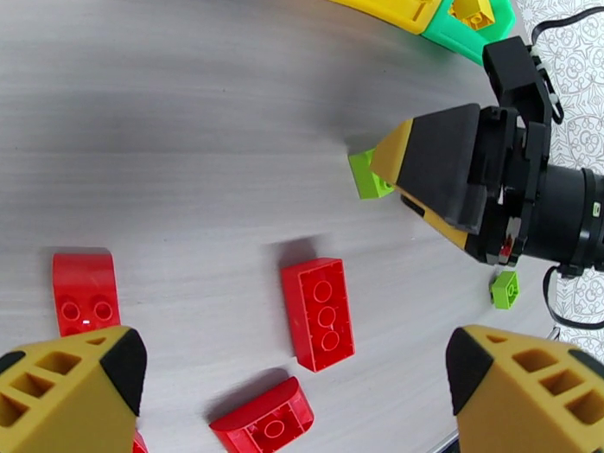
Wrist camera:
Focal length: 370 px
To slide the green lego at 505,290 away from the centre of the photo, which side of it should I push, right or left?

left

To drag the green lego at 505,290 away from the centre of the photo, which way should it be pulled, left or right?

right

